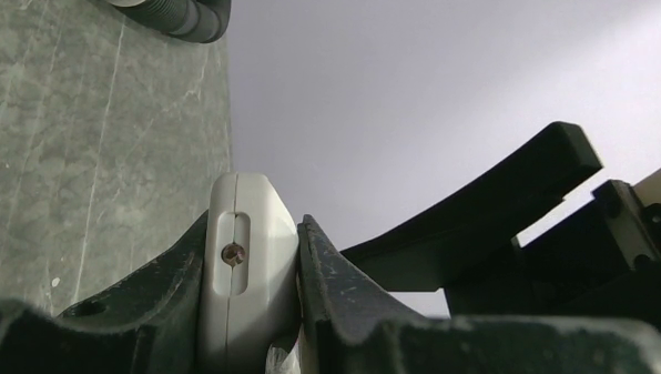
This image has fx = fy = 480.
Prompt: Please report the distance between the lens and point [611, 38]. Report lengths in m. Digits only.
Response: 0.839

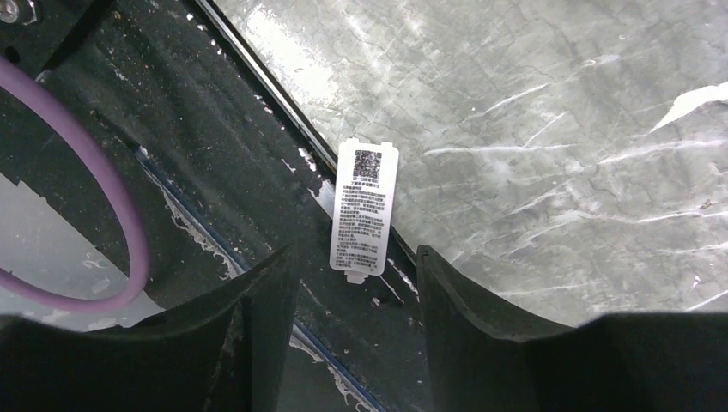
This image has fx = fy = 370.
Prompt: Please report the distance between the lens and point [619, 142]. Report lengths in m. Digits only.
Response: 0.136

